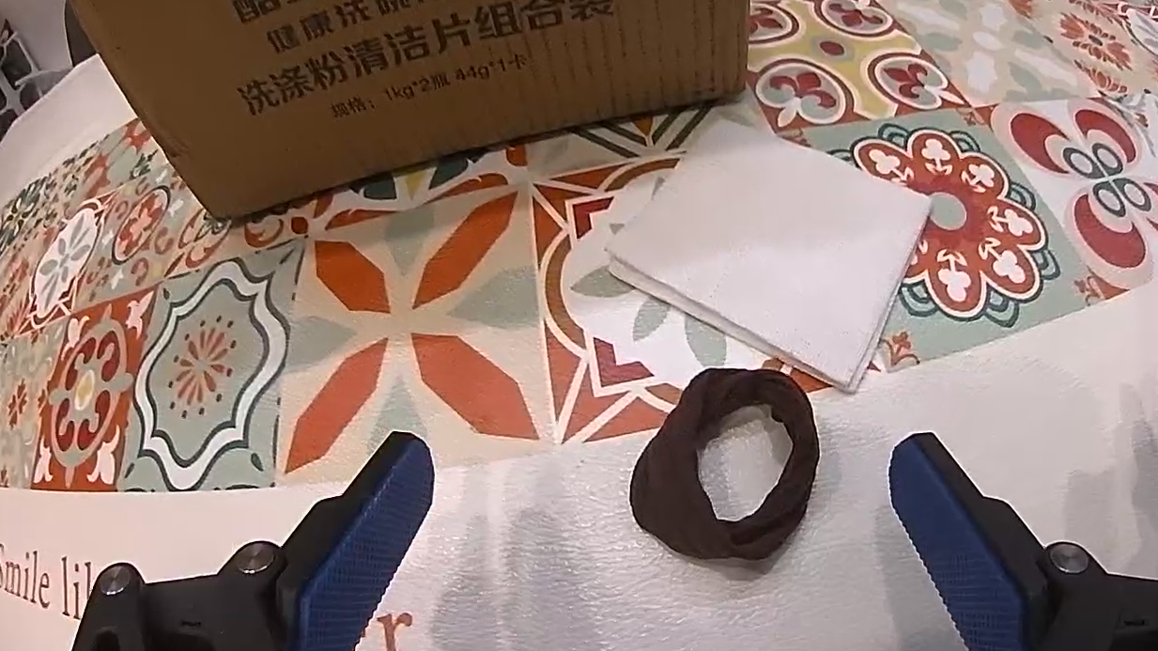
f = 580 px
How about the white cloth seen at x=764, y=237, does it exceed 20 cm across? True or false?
False.
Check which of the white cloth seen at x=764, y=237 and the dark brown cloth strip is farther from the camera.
The white cloth.
